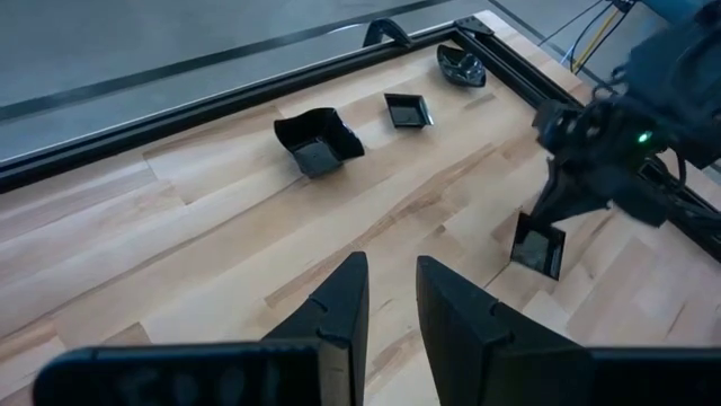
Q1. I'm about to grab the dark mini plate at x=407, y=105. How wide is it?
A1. Something like 57 millimetres.

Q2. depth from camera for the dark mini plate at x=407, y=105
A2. It's 542 millimetres away.

